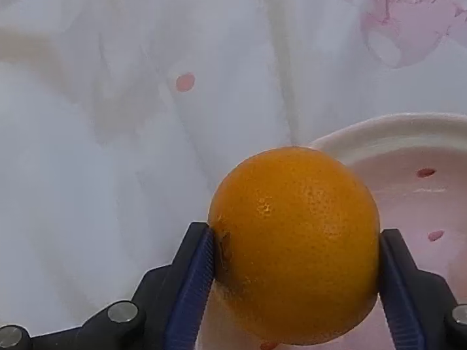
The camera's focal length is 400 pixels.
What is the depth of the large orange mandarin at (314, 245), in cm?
11.0
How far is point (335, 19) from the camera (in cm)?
22.9
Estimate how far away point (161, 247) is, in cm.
16.4
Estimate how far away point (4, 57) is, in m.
0.200
